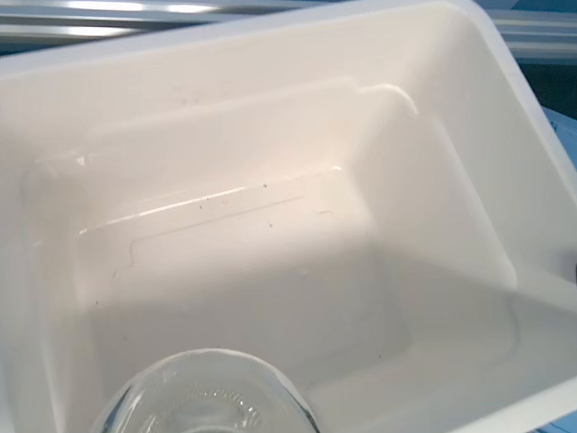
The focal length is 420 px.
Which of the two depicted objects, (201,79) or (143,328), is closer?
(201,79)

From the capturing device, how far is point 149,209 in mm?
369

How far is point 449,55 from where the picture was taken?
1.092ft

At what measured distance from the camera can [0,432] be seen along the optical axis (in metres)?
0.146

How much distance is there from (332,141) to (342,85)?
7.1 centimetres

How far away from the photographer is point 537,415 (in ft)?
0.700

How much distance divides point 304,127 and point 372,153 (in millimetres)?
77

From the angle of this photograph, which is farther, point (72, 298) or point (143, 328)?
point (143, 328)

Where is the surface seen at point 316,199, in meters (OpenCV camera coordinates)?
(0.022, -0.013, 0.426)

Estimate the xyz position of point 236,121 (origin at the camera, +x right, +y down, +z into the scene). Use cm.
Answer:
(-4.3, -6.6, 32.7)

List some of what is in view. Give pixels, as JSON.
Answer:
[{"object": "round glass flask", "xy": [214, 420]}]

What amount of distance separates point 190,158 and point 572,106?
19.03 inches

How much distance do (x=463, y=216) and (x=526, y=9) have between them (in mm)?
297

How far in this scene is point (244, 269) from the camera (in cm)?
37.9

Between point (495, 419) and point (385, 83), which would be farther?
point (385, 83)

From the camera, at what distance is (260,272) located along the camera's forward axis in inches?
15.04

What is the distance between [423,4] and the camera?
1.010 ft

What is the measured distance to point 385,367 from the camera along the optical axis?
0.372 meters
